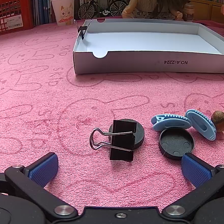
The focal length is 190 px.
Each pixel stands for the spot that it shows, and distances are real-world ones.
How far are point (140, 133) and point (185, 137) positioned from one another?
44mm

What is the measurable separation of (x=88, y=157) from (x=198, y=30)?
0.46 metres

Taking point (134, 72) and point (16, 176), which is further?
point (134, 72)

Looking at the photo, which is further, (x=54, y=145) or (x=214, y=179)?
(x=54, y=145)

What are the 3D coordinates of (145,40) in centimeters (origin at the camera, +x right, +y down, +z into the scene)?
(7.3, -15.6, 38.8)

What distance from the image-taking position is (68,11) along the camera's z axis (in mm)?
510

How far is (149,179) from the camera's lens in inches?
5.68

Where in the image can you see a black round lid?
(137, 132)

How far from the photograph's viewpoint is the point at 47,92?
0.789 ft

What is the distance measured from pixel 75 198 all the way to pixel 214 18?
2.378 ft

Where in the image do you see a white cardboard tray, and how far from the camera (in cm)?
(160, 65), 26.5 cm

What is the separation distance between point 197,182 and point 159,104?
0.12m

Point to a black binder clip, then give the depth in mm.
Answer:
[119, 140], 154 mm

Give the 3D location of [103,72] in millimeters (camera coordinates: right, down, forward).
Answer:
(-12, -57, 271)

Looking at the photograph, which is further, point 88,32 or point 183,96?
point 88,32

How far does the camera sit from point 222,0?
546 mm

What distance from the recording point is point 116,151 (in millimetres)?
153

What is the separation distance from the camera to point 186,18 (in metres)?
0.53

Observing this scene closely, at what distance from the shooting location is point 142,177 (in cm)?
14.6

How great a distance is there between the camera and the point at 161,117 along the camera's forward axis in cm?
18.0
